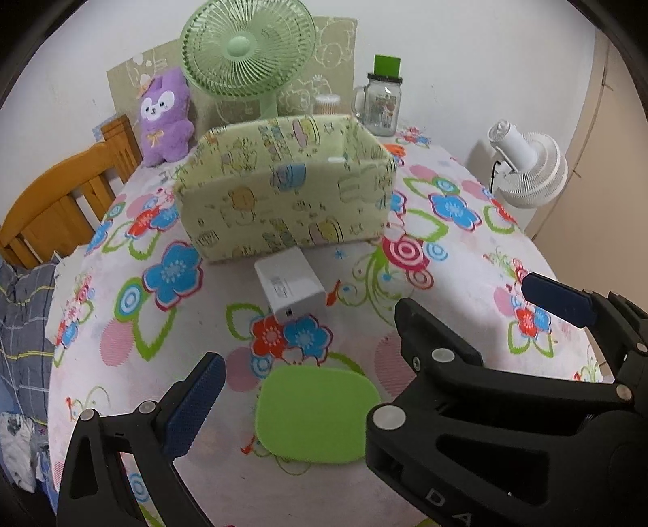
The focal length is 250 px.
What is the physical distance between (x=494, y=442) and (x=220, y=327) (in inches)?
8.49

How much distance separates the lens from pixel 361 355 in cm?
19.6

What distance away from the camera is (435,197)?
0.33m

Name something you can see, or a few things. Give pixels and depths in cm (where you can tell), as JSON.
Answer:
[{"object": "small swab tub", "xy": [326, 103], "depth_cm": 43.4}, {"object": "pale green fabric box", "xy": [284, 203], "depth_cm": 20.0}, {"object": "green lid", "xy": [386, 66]}, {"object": "wooden chair", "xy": [61, 203]}, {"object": "green fan", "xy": [247, 49]}, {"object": "white charger block", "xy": [290, 284], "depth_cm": 20.4}]

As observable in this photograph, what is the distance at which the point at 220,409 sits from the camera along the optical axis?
166 mm

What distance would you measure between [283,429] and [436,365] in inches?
5.33

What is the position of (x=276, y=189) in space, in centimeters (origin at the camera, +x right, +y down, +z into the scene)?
(-4.1, -7.5, 18.6)

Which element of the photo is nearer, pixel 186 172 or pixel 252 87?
pixel 186 172

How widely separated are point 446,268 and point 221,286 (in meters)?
0.24

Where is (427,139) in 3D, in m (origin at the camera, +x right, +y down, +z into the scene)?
(0.237, -0.339, 0.479)

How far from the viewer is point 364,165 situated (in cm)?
18.8

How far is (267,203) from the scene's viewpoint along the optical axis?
195 mm

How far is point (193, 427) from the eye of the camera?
0.237 feet

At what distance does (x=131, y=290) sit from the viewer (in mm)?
227

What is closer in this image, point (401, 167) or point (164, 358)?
point (164, 358)

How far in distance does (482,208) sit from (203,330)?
0.41 meters

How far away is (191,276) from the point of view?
0.785ft

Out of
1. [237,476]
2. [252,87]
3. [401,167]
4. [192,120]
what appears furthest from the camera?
[192,120]
